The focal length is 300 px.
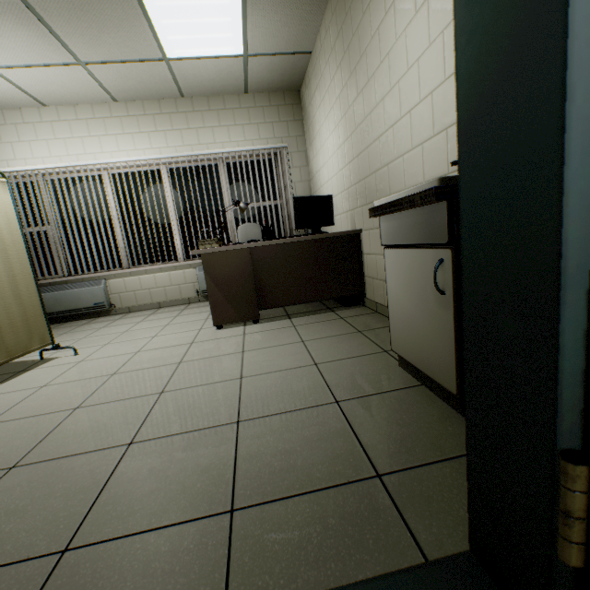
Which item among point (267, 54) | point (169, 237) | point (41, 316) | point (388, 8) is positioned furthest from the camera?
point (169, 237)

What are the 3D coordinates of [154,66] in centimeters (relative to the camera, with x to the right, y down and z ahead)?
(-183, -298, 385)

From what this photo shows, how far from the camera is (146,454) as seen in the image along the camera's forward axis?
1.29 meters

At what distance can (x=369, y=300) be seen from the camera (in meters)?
3.24

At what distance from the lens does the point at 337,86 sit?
326cm

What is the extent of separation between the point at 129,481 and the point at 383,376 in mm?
1302

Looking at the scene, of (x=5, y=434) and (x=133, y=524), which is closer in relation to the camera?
(x=133, y=524)

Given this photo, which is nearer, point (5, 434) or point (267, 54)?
point (5, 434)

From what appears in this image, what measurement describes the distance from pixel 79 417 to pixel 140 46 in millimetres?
4059

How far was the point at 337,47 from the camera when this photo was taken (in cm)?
309

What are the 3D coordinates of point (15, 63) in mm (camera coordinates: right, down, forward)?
(-3281, -2719, 3459)

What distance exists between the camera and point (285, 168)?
198 inches

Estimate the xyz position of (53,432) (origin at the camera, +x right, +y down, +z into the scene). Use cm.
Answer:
(-128, 73, 156)

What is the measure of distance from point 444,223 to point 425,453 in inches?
33.8

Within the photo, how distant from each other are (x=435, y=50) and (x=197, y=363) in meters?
2.56

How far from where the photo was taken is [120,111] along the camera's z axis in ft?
15.1

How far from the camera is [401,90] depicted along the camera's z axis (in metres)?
2.09

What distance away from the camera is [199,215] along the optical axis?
5188 millimetres

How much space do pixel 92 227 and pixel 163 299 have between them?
1657 millimetres

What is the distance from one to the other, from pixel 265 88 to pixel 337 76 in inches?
78.7

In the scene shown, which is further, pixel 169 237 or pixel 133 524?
pixel 169 237

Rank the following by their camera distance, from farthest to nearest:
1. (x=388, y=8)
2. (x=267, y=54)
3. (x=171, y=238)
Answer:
(x=171, y=238) > (x=267, y=54) > (x=388, y=8)

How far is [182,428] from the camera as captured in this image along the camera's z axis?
145cm
